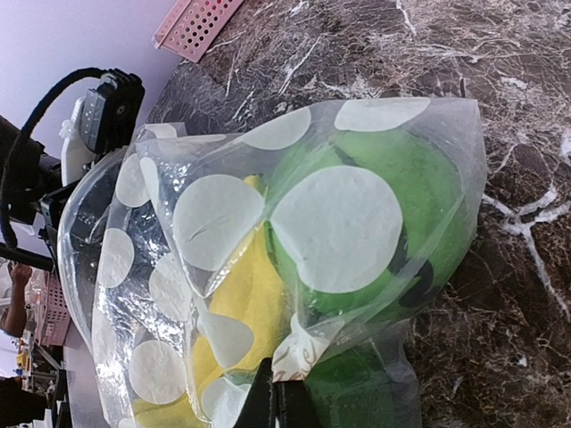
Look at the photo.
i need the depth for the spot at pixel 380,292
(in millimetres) 83mm.
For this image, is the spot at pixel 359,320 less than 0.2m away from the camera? yes
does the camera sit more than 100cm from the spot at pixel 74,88 no
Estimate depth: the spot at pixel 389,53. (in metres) Looks like 0.190m.
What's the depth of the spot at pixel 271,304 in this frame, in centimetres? 9.3cm or so.
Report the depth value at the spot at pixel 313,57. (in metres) Its depth is about 0.254m.
